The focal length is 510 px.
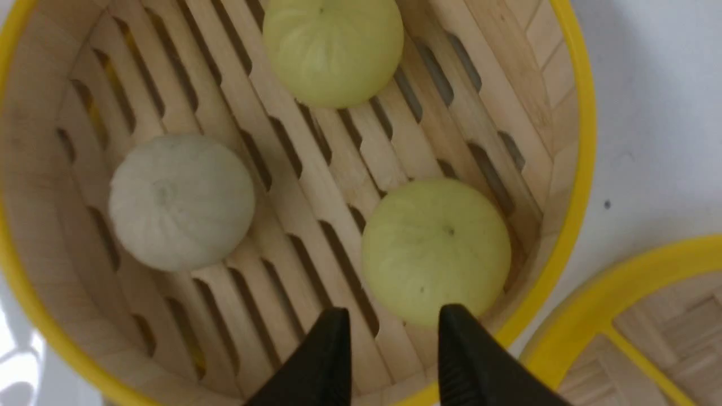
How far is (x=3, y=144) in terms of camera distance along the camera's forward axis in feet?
0.632

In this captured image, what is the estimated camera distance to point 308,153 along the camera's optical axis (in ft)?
0.720

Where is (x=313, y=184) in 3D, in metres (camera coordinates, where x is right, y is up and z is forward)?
(-0.025, 0.012, 0.218)

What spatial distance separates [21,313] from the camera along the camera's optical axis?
0.771ft

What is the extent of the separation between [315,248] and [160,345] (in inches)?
2.87

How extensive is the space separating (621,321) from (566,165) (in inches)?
2.76

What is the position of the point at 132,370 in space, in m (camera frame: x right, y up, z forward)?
(-0.089, -0.059, 0.190)

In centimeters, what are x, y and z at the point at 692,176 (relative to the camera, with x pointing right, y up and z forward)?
(15.1, 1.7, 24.2)

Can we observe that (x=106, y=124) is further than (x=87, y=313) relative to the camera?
Yes

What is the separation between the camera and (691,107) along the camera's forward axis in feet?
0.810

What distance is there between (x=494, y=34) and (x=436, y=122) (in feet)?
0.143

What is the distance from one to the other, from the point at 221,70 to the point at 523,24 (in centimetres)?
12.9

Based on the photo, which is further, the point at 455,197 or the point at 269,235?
the point at 269,235

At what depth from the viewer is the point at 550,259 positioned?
0.188 metres

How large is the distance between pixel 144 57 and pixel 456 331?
0.195 metres

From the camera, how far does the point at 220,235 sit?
0.639ft

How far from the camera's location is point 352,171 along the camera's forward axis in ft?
0.715

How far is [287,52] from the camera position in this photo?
0.649 ft

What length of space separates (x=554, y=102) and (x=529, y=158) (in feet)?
0.079

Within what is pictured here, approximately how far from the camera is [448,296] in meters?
0.181
